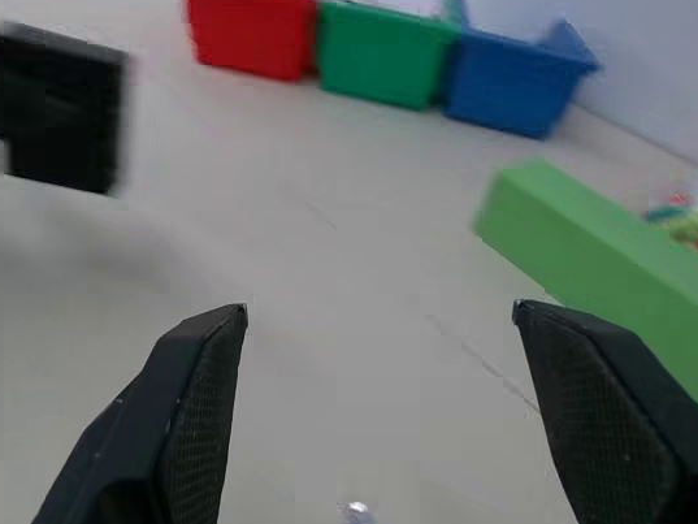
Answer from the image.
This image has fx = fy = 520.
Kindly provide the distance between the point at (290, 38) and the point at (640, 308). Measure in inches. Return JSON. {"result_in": 15}
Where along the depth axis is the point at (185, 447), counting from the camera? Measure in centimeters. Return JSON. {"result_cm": 6}
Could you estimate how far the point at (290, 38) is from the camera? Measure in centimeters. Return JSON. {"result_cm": 49}
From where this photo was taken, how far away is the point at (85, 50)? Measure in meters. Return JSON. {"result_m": 0.18}
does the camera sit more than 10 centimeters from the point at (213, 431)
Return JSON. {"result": false}
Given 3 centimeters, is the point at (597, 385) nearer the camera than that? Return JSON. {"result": false}
